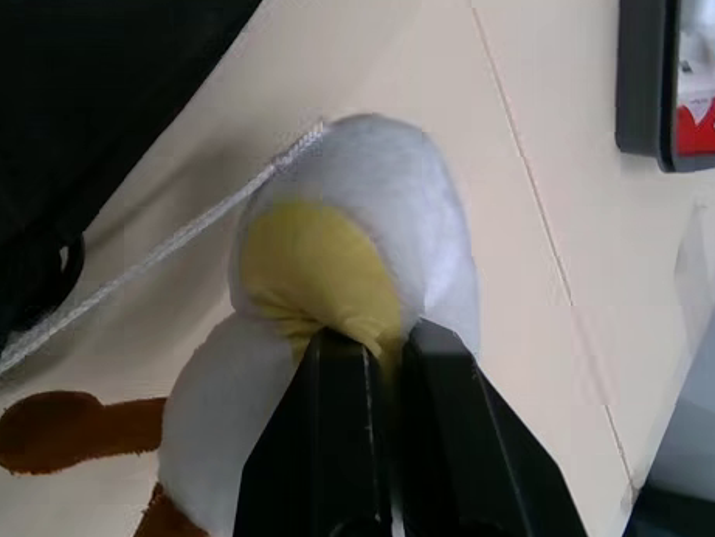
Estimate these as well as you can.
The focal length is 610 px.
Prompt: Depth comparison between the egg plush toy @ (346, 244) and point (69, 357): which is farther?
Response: Probably point (69, 357).

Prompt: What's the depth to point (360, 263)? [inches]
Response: I'd say 3.5 inches.

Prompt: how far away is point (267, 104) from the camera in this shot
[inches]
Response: The depth is 6.4 inches.

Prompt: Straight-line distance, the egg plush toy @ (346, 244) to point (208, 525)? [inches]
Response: About 1.9 inches apart.

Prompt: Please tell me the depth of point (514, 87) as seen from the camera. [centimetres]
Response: Roughly 26.1 centimetres.

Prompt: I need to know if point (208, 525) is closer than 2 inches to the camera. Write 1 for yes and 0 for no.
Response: 0

